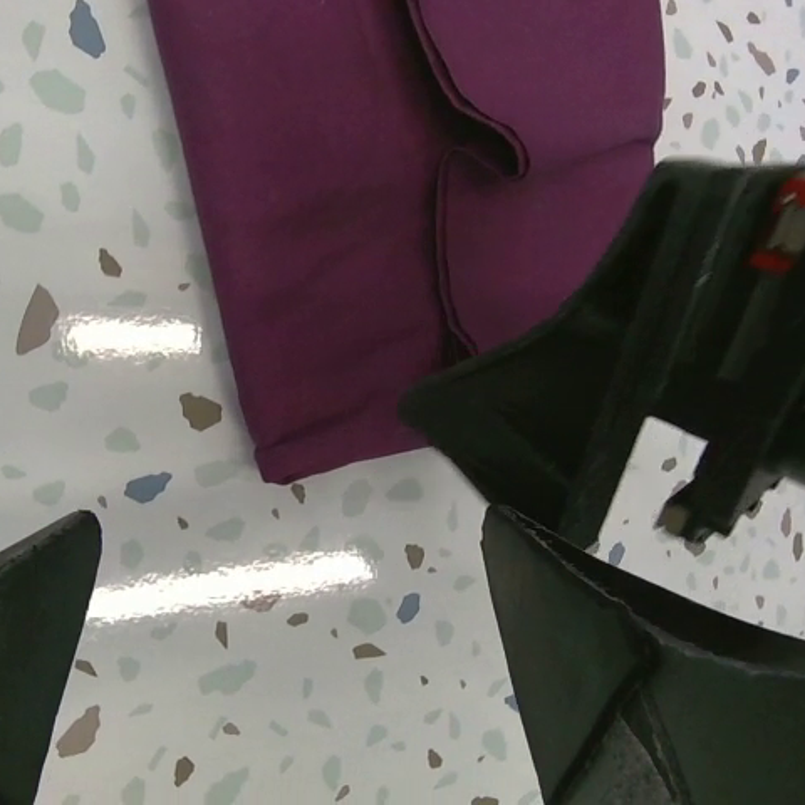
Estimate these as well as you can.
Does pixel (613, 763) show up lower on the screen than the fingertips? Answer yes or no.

yes

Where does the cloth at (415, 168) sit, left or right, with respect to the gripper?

right

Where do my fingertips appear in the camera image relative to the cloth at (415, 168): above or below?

below

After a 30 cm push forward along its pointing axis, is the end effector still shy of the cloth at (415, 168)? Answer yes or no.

no

